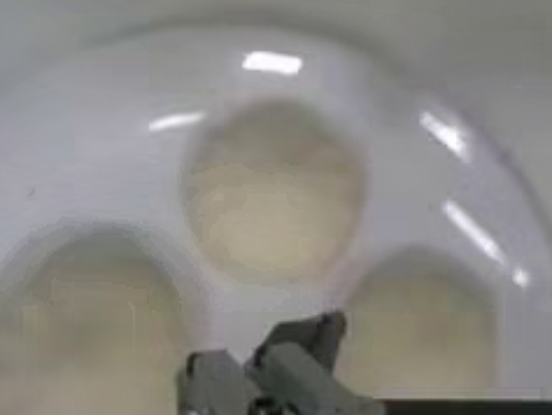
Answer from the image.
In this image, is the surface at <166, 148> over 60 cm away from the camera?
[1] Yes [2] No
2
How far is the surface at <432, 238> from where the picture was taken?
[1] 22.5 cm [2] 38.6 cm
2
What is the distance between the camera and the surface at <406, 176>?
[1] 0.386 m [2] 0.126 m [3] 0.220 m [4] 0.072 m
1
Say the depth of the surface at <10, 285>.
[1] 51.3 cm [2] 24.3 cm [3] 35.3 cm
3
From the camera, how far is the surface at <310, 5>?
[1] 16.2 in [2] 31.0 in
1
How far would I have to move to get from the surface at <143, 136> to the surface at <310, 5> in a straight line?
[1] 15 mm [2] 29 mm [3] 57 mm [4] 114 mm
4
